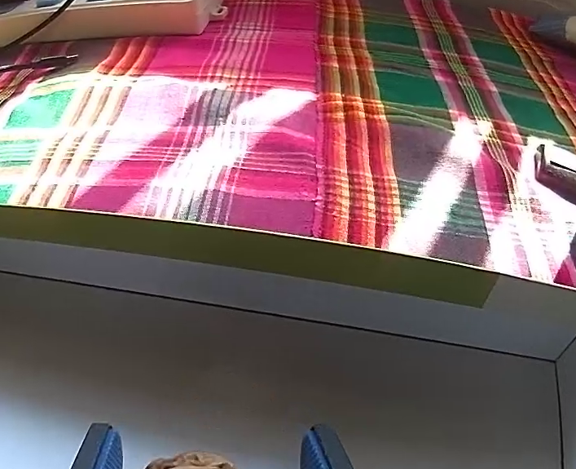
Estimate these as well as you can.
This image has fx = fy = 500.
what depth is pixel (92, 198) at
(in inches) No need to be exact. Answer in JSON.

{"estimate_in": 7}

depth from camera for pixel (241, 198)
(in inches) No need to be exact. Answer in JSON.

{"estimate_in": 8}

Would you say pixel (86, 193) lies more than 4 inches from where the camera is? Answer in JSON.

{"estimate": true}

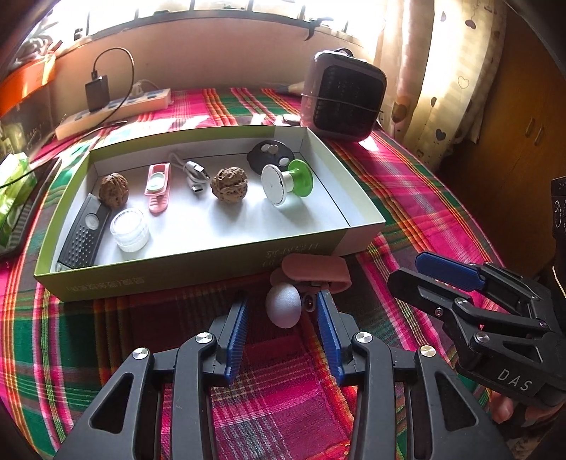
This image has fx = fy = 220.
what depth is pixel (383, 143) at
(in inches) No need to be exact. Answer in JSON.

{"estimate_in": 14}

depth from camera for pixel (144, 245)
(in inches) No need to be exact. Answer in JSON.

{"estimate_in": 5}

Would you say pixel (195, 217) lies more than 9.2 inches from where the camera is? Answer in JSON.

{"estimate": false}

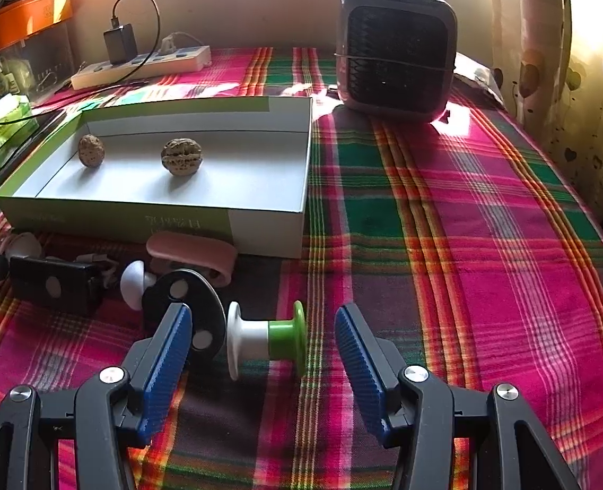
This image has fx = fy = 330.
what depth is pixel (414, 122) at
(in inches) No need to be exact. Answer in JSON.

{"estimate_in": 12}

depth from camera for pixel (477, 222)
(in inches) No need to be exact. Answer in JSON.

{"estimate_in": 8}

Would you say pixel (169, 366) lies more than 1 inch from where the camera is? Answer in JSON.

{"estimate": true}

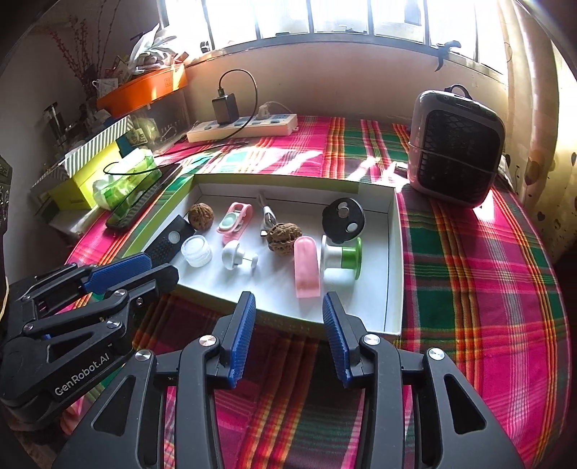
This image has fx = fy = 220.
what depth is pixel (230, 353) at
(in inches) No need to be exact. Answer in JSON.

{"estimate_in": 3}

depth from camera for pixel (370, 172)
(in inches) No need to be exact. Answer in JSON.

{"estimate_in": 11}

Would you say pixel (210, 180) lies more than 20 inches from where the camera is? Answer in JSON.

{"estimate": false}

